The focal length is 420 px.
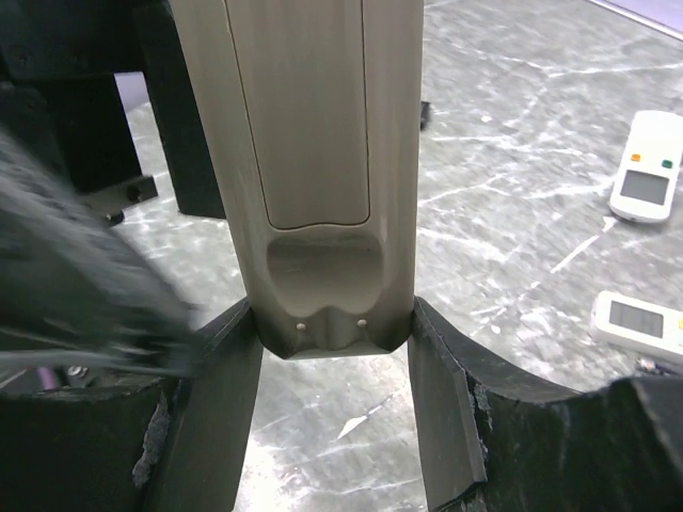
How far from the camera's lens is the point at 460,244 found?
394 mm

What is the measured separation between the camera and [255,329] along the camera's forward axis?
0.433 ft

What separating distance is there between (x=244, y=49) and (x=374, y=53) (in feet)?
0.09

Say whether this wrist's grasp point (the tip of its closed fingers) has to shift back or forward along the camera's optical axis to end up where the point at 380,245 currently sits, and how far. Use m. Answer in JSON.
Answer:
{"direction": "back", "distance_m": 0.040}

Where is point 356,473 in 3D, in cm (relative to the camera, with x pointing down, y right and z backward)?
(15.8, 0.5, -30.0)

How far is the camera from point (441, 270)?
381mm

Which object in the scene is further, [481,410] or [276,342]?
[276,342]

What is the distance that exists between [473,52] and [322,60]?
1.787ft

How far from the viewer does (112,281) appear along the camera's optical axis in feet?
0.22

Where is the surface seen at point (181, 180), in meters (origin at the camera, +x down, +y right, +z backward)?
(-0.026, -0.061, -0.151)

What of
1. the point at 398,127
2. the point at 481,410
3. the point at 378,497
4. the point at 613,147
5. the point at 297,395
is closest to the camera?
the point at 481,410

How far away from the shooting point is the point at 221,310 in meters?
0.38

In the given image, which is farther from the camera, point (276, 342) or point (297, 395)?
point (297, 395)

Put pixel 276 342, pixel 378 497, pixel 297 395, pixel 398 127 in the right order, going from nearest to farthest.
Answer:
1. pixel 398 127
2. pixel 276 342
3. pixel 378 497
4. pixel 297 395

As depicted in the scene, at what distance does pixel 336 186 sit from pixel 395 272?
0.03 metres

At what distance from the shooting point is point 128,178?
15.6 centimetres

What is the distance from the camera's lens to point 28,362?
79mm

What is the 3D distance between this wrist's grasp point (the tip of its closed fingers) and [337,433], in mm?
204

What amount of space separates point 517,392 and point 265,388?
0.30m

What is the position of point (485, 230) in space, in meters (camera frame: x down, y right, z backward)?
(-0.022, 0.129, -0.399)

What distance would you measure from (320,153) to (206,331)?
54mm

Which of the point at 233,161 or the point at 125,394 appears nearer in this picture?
the point at 125,394

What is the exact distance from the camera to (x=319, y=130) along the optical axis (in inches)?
3.67

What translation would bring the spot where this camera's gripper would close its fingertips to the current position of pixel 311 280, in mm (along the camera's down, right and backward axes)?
(-11, -5, 35)

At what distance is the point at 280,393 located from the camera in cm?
33.7

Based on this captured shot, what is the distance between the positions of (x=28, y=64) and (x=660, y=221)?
1.455 feet

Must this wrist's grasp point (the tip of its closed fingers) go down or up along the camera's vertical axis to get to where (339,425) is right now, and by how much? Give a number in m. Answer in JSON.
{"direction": "down", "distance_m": 0.112}
